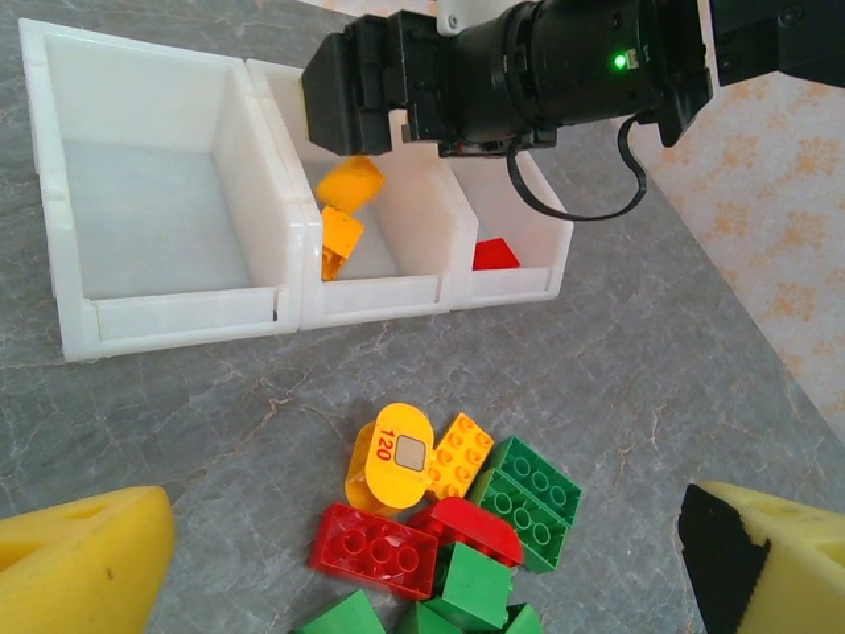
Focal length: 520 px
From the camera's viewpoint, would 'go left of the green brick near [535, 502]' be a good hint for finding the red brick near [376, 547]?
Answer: yes
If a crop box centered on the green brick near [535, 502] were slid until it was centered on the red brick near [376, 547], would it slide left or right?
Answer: left
